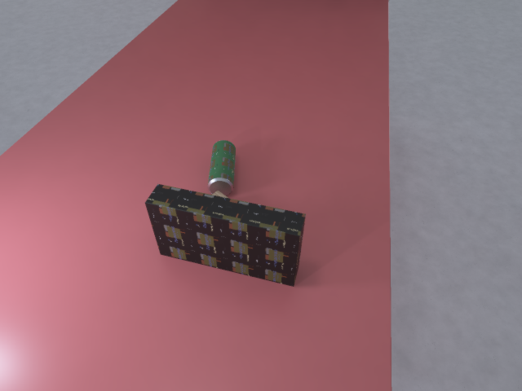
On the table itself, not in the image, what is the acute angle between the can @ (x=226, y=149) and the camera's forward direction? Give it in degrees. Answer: 1 degree
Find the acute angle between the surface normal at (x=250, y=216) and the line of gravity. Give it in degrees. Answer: 0 degrees
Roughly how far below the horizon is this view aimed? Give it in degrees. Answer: 45 degrees
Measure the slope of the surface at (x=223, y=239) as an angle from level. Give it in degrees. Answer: 90 degrees
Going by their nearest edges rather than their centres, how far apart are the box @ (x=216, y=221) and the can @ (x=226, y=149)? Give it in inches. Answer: 4.6 inches
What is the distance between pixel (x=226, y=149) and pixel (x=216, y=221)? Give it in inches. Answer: 11.3 inches
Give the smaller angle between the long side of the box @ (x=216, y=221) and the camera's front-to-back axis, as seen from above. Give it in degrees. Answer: 75 degrees
